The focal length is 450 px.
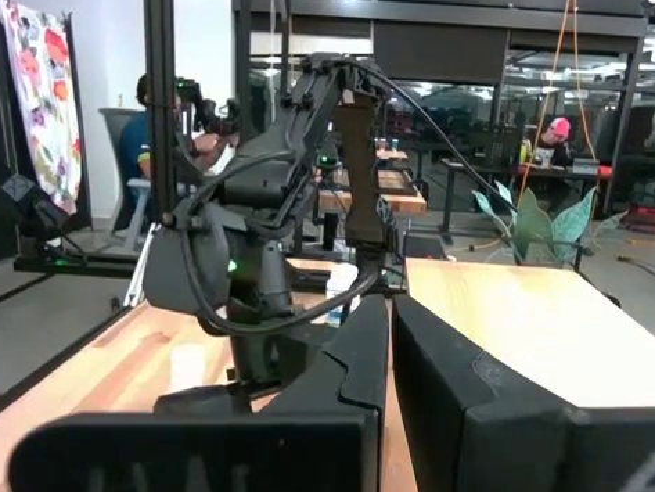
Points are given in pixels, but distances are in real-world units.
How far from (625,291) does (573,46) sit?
2.164 metres

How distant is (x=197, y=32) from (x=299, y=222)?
153.16 inches

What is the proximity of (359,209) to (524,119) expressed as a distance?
12.711ft

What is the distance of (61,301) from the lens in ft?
9.076

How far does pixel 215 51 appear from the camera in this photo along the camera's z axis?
3.768 meters

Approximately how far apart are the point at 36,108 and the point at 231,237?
347.9cm

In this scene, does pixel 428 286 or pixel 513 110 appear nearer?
pixel 428 286

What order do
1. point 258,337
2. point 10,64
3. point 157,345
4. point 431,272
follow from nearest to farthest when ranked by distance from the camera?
point 258,337 < point 431,272 < point 157,345 < point 10,64

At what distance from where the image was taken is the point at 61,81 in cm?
331.8

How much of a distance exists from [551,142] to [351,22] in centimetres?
208.1

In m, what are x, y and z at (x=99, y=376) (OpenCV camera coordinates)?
(-0.257, 0.147, 0.527)

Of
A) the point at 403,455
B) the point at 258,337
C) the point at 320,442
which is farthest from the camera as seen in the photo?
the point at 403,455

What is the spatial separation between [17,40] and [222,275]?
3530 millimetres

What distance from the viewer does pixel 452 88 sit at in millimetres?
4043

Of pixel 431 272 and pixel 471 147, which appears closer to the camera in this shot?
pixel 431 272

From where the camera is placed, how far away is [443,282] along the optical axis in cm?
45.1

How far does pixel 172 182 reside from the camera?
76.8 cm

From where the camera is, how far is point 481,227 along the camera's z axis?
429.0 centimetres

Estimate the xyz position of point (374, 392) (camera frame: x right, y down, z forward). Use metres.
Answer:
(0.007, 0.021, 0.063)

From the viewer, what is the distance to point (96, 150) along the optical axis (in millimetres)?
3670

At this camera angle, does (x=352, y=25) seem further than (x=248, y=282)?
Yes

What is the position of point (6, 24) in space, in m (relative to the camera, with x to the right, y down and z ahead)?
(-1.984, -1.372, 2.901)

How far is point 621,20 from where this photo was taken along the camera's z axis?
3.734 m
